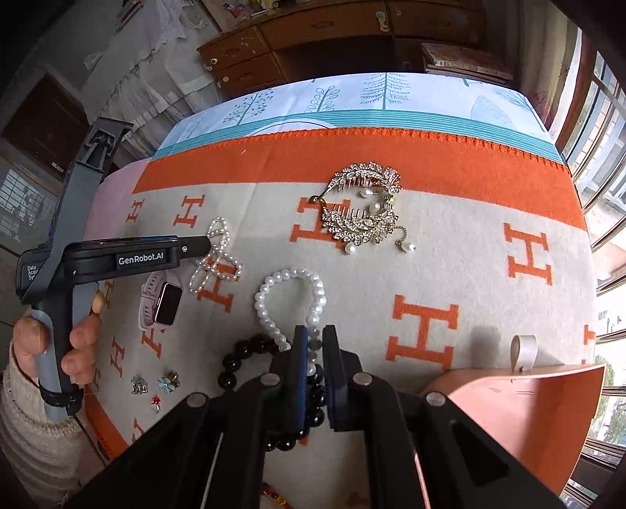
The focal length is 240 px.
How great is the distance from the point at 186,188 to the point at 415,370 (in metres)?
0.328

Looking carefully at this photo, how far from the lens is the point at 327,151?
21.6cm

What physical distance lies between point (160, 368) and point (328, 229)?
0.221m

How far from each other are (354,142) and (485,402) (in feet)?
0.807

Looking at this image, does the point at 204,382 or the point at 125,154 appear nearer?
the point at 204,382

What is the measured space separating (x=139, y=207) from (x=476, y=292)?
464mm

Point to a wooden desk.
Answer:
[333,35]

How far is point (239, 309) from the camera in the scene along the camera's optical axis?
7.49 inches

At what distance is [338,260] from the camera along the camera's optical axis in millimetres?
177

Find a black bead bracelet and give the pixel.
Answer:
[250,352]

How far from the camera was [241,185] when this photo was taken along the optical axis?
238 millimetres

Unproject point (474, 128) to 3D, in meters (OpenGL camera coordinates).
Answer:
(0.168, 0.148, -0.175)

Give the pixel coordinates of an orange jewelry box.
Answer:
(520, 415)

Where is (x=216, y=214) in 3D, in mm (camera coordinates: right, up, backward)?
(-103, 59, -236)

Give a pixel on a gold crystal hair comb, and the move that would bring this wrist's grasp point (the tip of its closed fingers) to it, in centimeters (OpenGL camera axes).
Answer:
[364,208], offset (3.9, 8.6, -5.4)

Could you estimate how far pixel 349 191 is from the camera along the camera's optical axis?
193mm

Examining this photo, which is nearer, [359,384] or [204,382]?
[359,384]

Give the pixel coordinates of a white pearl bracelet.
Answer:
(291, 298)

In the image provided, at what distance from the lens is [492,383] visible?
11.0 centimetres

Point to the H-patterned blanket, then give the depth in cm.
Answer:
(469,242), 14.8 cm

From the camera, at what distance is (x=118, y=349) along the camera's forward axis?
0.235 meters

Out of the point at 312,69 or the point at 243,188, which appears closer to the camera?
the point at 243,188

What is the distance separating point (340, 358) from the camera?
3.55 inches
